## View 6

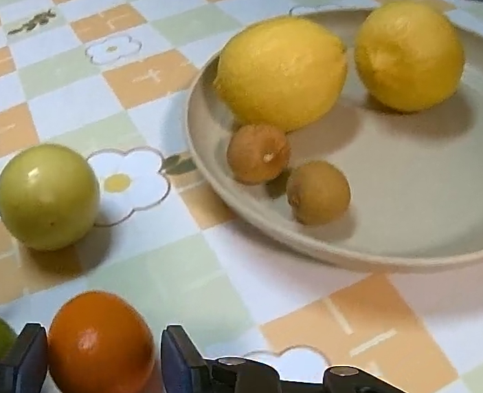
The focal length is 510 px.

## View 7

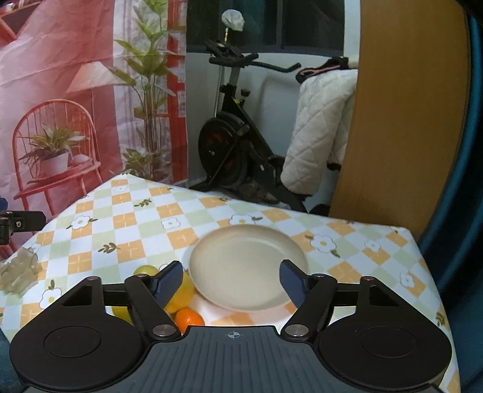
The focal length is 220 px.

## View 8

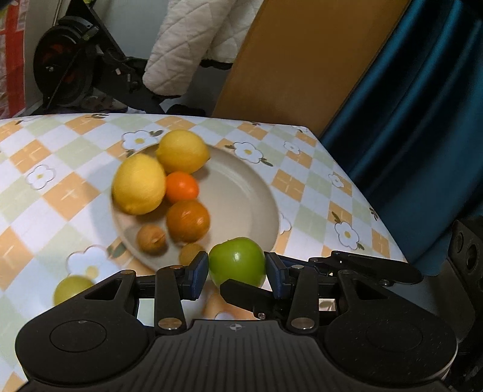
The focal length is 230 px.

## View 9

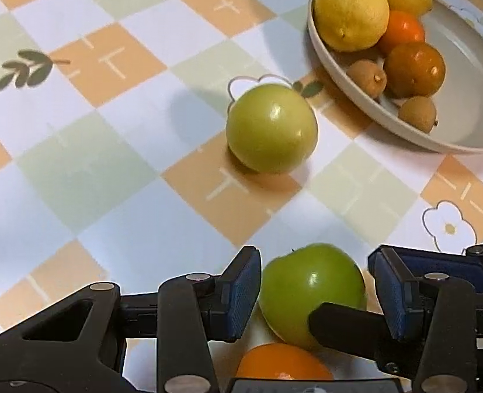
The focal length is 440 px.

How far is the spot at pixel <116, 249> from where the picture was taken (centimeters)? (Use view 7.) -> 40.2cm
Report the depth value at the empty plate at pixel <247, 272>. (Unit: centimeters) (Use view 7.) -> 36.7cm
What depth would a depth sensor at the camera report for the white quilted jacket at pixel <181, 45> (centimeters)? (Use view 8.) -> 53.3cm
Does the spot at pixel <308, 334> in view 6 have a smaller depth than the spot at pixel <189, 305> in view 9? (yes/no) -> no
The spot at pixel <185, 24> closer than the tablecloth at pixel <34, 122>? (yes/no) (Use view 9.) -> no
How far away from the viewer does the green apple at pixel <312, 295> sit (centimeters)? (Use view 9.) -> 16.5cm
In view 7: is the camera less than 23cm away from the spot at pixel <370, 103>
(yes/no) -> no
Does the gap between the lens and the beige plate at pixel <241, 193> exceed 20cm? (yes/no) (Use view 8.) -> yes
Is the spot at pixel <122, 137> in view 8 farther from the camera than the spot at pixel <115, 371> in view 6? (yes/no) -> yes
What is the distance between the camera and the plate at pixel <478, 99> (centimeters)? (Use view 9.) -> 33.0cm
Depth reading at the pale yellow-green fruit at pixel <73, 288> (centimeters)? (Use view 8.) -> 12.4cm
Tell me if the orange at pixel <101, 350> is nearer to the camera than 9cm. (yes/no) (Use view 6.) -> no
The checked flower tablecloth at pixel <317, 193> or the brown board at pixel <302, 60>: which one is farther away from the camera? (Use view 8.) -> the brown board
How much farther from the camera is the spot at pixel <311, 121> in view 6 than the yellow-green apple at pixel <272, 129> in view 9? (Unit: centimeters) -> 3.6cm
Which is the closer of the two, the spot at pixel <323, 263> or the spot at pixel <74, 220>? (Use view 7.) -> the spot at pixel <323, 263>
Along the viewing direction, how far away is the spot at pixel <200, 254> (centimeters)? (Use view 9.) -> 21.0cm
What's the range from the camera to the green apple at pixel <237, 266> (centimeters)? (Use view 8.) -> 15.3cm
